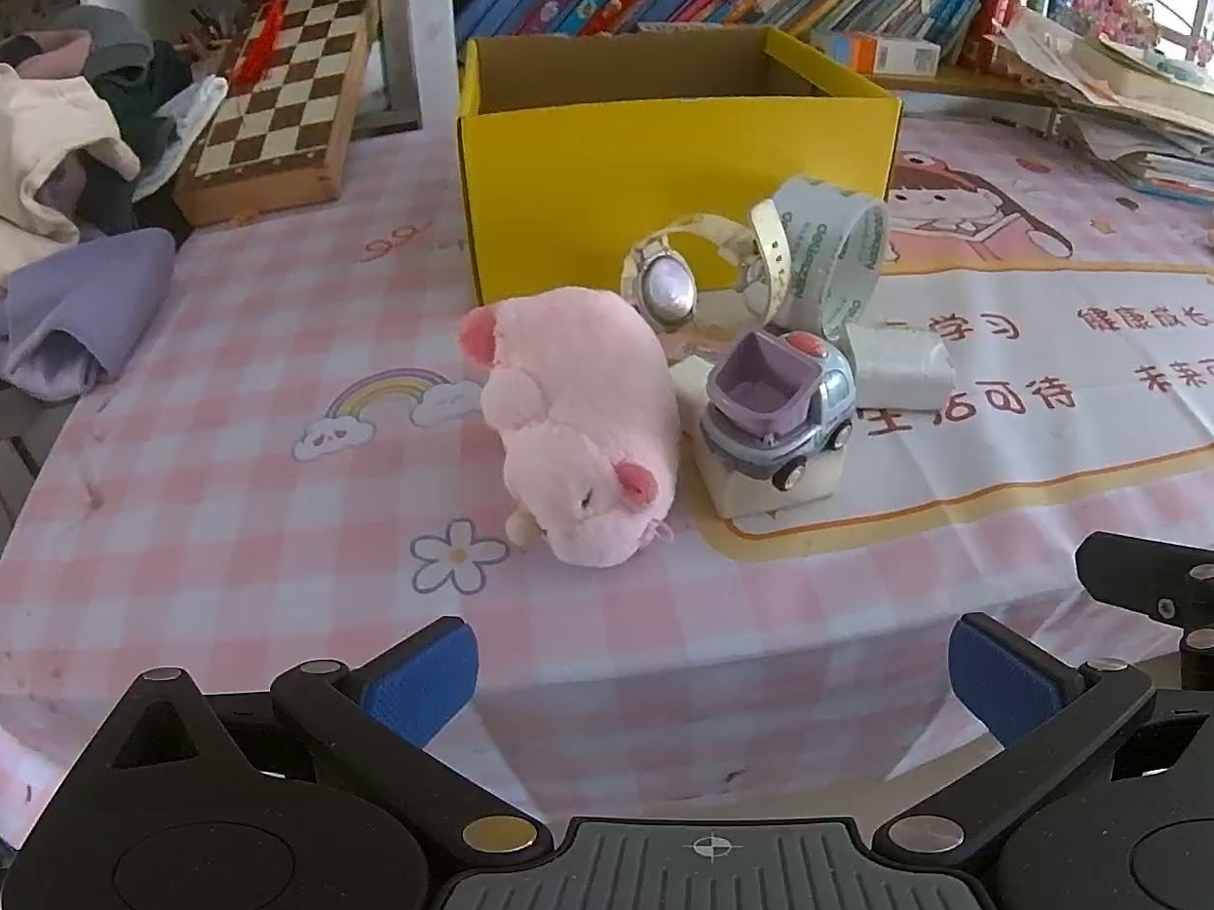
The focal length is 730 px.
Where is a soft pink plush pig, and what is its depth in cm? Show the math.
Pixel: (580, 395)
Edges: (547, 292), (617, 563)
Apparent size = sqrt((617 - 547)^2 + (563 - 292)^2) = 280 px
Physical size ≈ 10.1 cm
Distance from the camera = focal length * physical size / apparent size = 730 * 10.1 / 280 = 26.3 cm
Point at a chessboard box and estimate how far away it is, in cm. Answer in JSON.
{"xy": [272, 148], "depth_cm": 46.2}
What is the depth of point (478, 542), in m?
0.273
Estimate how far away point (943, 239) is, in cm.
49.1
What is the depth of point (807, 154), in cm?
36.9
